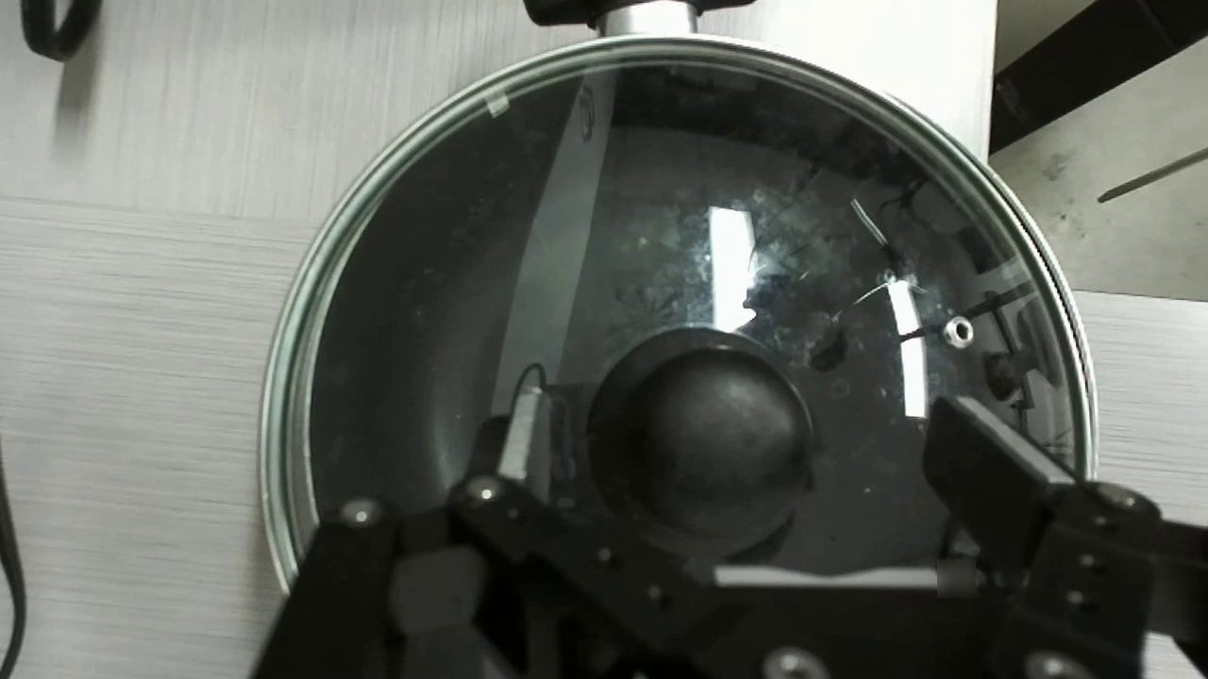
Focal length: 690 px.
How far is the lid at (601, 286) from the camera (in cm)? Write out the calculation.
Actual size ≈ 23.0 cm
Edge pixels: (333, 253), (1077, 345)
Apparent size = sqrt((1077 - 333)^2 + (345 - 253)^2) = 750 px
Depth = focal length * actual size / apparent size = 690 * 23.0 / 750 = 21.2 cm
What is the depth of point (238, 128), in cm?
32.9
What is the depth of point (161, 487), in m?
0.322
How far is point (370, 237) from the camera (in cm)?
21.6
